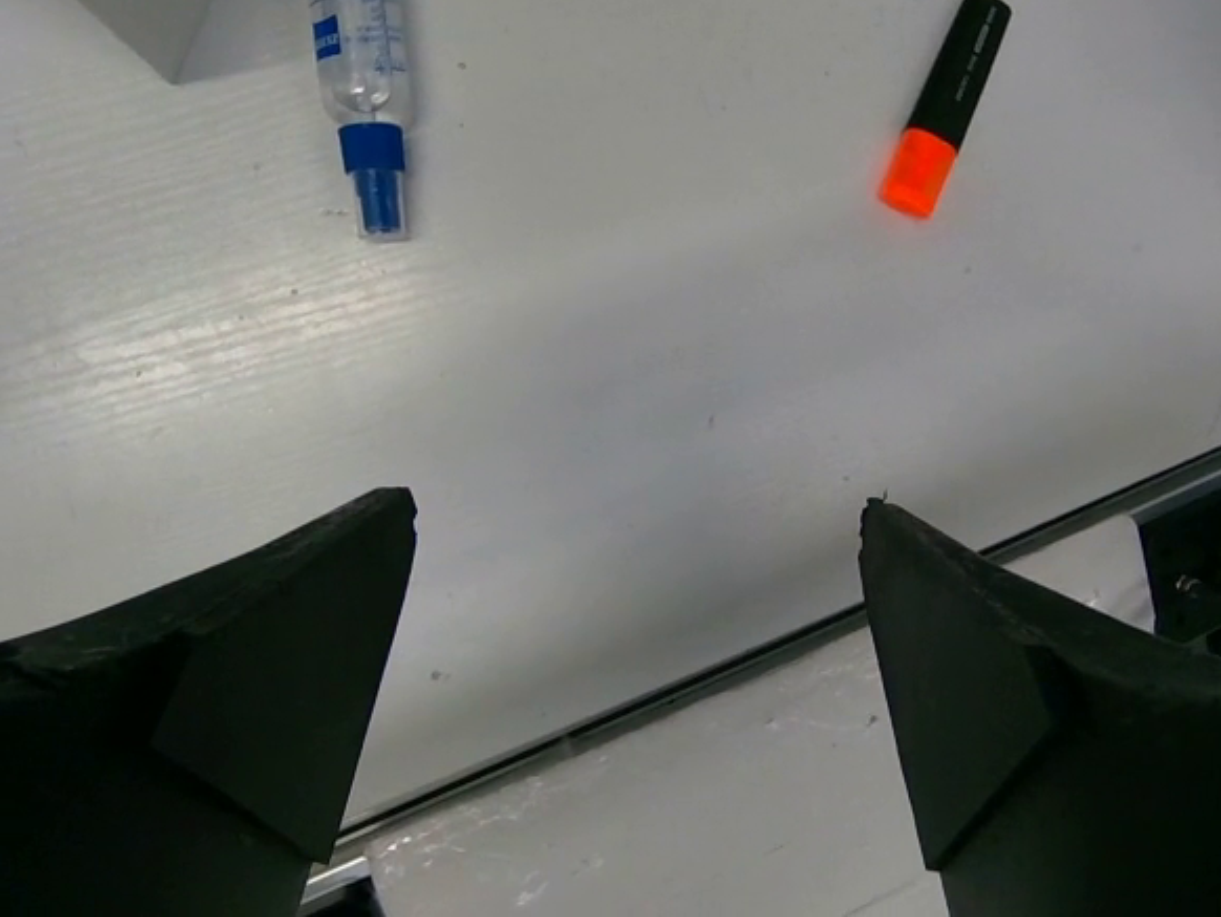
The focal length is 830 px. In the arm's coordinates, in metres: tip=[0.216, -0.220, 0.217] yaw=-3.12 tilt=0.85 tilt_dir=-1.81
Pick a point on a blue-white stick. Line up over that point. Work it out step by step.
Blue-white stick: pixel (361, 97)
Where the gripper would land: (515, 426)
Offset right in the picture ≈ -0.057 m
Offset up in the picture ≈ 0.121 m
Picture right, in the arm's axes = (cos(yaw), sin(yaw)) = (cos(-3.12), sin(-3.12)) = (-1.000, -0.022)
Picture up, in the arm's axes = (-sin(yaw), cos(yaw)) = (0.022, -1.000)
Move = offset right · picture right + offset up · picture up = -0.057 · (-1.000, -0.022) + 0.121 · (0.022, -1.000) = (0.060, -0.120) m
New position = tip + move = (0.216, -0.220) + (0.060, -0.120) = (0.276, -0.340) m
Distance to move = √(0.060² + (-0.120)²) = 0.134 m
Lined up before moving (within 0.02 m)? 0.134 ≥ 0.02, so no
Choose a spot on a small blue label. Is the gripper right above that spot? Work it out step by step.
Small blue label: pixel (332, 40)
Where the gripper would land: (515, 426)
Offset right in the picture ≈ -0.067 m
Offset up in the picture ≈ 0.139 m
Picture right, in the arm's axes = (cos(yaw), sin(yaw)) = (cos(-3.12), sin(-3.12)) = (-1.000, -0.022)
Picture up, in the arm's axes = (-sin(yaw), cos(yaw)) = (0.022, -1.000)
Move = offset right · picture right + offset up · picture up = -0.067 · (-1.000, -0.022) + 0.139 · (0.022, -1.000) = (0.070, -0.138) m
New position = tip + move = (0.216, -0.220) + (0.070, -0.138) = (0.286, -0.358) m
Distance to move = √(0.070² + (-0.138)²) = 0.155 m
Lined up (within 0.02 m)? 0.155 ≥ 0.02, so no
